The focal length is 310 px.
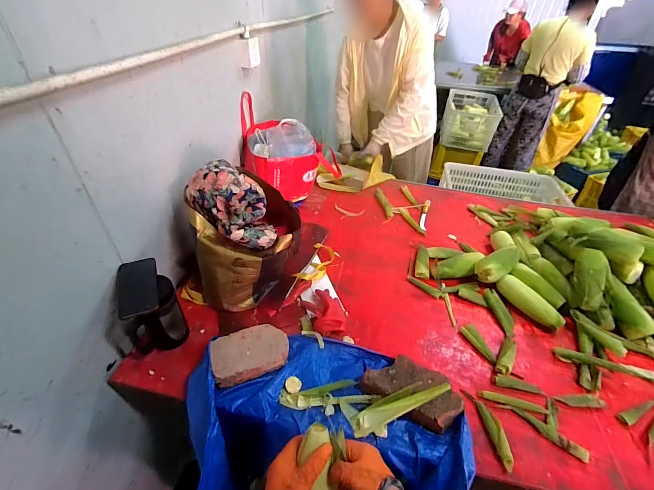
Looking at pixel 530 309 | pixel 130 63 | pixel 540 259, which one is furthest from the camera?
pixel 540 259

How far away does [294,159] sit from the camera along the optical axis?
1.169 meters

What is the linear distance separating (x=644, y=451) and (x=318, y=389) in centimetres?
68.3

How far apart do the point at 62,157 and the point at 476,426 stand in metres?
0.969

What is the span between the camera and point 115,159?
67.4cm

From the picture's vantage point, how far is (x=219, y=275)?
78.0 cm

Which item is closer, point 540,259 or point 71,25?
point 71,25

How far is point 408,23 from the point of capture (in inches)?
52.89

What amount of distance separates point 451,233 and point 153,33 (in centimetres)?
115.1

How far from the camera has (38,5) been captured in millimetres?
489

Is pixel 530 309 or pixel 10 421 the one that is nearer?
pixel 10 421

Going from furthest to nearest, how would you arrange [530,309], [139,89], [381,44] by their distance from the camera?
[381,44] → [530,309] → [139,89]

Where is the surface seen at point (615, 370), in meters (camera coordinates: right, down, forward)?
(0.729, 0.317, 0.791)

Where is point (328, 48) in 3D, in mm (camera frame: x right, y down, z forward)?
(9, -1369, 2179)

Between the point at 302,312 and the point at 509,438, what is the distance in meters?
0.539

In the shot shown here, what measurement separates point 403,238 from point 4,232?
1.069 m

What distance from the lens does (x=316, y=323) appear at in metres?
0.828

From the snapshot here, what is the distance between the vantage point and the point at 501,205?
148.2 cm

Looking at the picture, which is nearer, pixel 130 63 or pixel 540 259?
pixel 130 63

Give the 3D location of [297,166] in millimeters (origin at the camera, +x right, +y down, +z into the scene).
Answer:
(-113, -301, 1196)

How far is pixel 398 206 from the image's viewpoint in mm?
1401

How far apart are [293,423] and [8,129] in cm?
70.9

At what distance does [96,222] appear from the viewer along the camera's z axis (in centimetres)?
65.4
